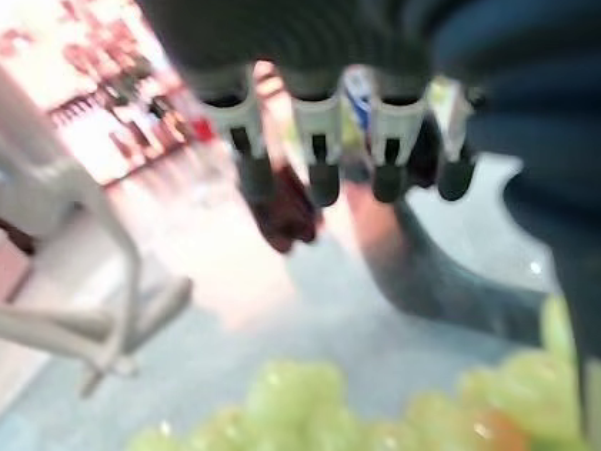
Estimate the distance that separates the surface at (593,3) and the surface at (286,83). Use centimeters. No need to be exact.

7 cm

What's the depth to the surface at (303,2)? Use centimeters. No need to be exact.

7 cm

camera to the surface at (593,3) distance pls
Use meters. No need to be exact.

0.04 m

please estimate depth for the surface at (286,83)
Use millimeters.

108 mm

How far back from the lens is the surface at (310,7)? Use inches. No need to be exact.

3 in

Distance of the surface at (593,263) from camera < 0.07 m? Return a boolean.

true

